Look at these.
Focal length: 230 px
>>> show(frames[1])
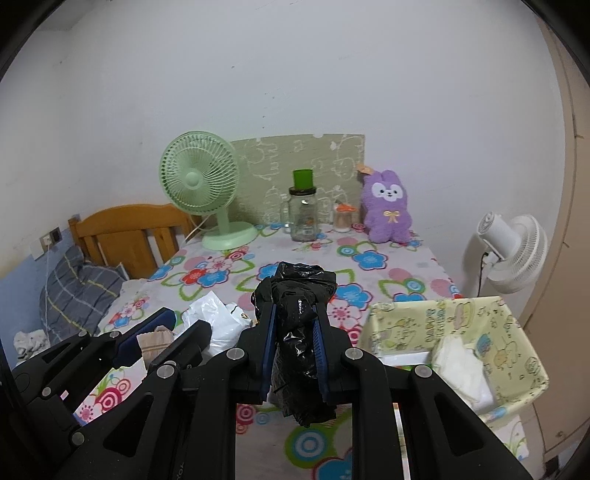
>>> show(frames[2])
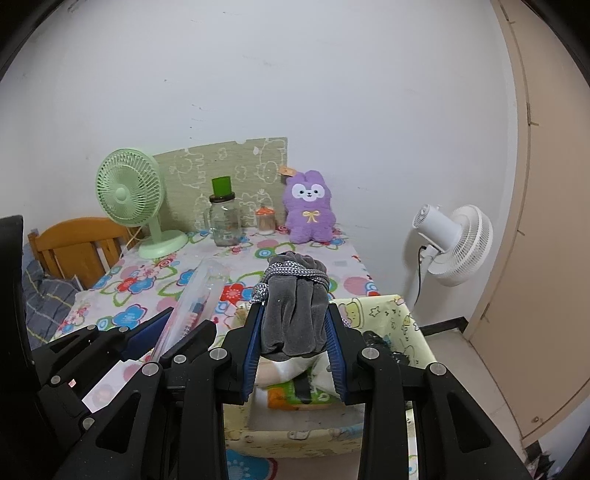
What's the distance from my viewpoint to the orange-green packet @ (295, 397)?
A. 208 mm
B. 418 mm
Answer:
A.
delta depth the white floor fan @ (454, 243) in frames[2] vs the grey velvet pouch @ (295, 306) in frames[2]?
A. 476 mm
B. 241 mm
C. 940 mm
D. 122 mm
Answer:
A.
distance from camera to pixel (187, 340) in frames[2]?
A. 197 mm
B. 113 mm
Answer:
B.
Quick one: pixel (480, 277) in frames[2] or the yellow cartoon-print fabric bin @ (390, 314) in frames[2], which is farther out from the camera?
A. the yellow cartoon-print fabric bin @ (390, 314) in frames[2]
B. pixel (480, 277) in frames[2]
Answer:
B.
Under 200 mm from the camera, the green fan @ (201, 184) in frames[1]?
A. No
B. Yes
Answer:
A.
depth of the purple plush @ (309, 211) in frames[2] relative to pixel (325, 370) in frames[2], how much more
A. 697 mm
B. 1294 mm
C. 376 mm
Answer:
C.
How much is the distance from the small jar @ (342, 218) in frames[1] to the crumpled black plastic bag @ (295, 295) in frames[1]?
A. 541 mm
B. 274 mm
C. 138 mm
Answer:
A.
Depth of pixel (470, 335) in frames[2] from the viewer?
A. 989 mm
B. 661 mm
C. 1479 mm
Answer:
A.
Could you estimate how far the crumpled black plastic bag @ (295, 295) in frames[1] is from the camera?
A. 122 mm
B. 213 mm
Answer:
A.
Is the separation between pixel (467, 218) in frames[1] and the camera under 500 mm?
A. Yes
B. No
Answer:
B.
